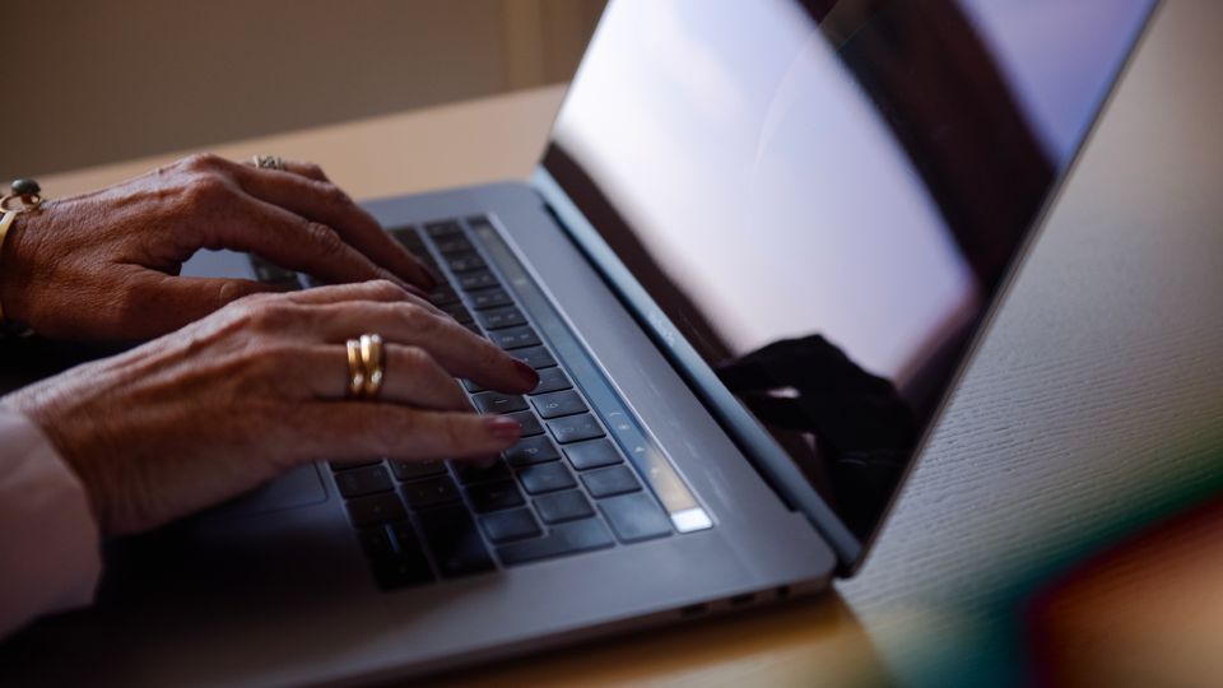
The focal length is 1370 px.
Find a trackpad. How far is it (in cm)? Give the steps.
Location: (275, 496)
Endpoints: (203, 517), (321, 480)
Size in pixels = √((321 - 203)² + (517 - 480)²) = 124 px
True size ≈ 4.1 cm
Depth = focal length × true size / size in pixels = 1370 × 4.1 / 124 = 45.3 cm
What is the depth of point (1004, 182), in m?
0.426
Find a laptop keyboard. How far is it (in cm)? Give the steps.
Location: (522, 482)
Endpoints: (412, 229), (530, 558)
Size in pixels = √((530 - 412)² + (558 - 229)²) = 350 px
True size ≈ 11.7 cm
Depth = focal length × true size / size in pixels = 1370 × 11.7 / 350 = 45.8 cm
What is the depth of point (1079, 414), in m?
0.515
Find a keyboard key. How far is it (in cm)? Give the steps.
Location: (558, 542)
Endpoints: (498, 556), (610, 533)
Size in pixels = √((610 - 498)² + (556 - 533)²) = 114 px
True size ≈ 3.6 cm
Depth = focal length × true size / size in pixels = 1370 × 3.6 / 114 = 43.3 cm
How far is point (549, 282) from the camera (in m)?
0.610
